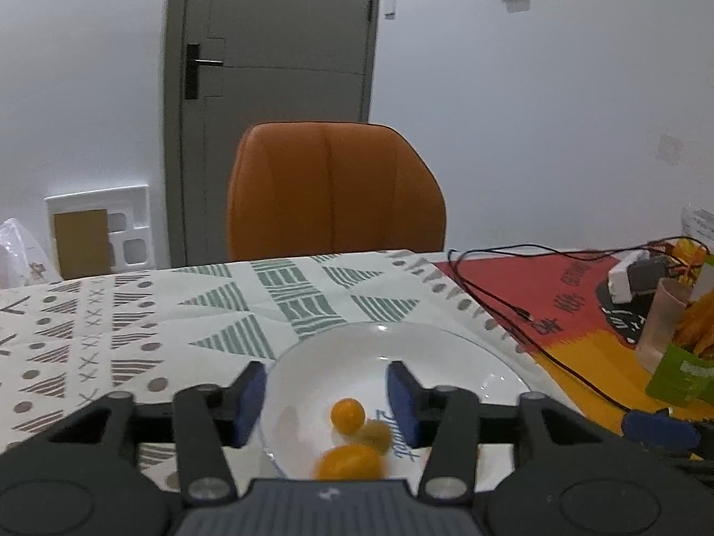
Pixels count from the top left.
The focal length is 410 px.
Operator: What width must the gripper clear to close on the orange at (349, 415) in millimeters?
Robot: 24 mm
